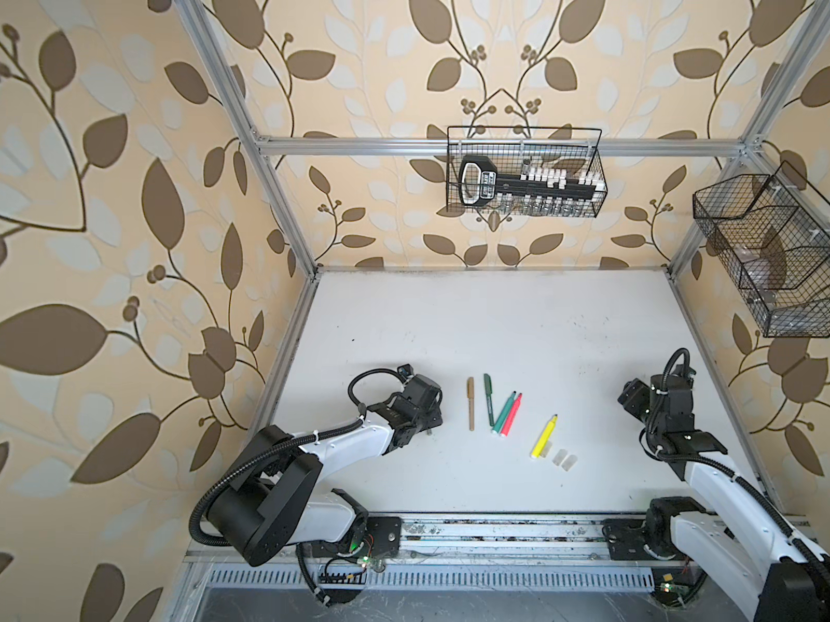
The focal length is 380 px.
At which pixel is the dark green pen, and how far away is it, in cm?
(487, 384), 96.6 cm
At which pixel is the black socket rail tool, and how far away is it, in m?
(480, 183), 0.852 m
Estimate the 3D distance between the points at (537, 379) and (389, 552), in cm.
49.3
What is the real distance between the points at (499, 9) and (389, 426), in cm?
80.0
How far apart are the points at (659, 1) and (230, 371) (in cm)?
117.4
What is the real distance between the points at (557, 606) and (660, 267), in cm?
99.6
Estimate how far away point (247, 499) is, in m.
0.443
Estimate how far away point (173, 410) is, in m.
0.707
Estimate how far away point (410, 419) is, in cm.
69.8
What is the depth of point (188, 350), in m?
0.748
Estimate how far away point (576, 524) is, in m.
0.779
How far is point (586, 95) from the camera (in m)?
0.859
